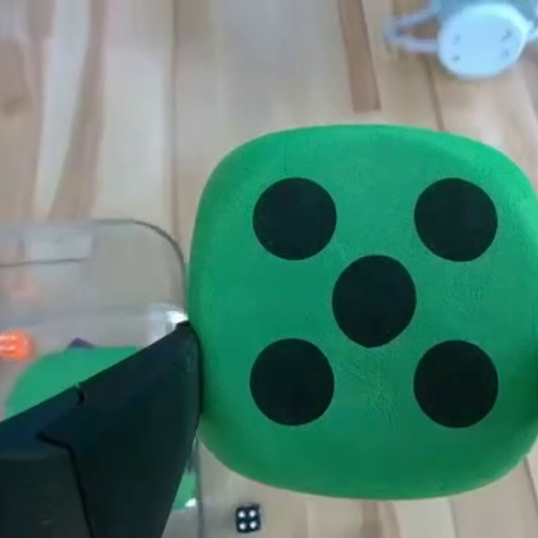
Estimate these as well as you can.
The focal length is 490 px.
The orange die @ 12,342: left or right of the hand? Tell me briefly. I'm going with left.
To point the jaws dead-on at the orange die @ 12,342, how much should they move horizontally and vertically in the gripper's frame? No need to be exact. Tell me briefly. You'd move 22 cm to the left and 10 cm down.
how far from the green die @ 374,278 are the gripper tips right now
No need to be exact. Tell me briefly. About 2 cm straight-line.
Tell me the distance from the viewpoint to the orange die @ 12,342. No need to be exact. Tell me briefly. It's about 31 cm away.
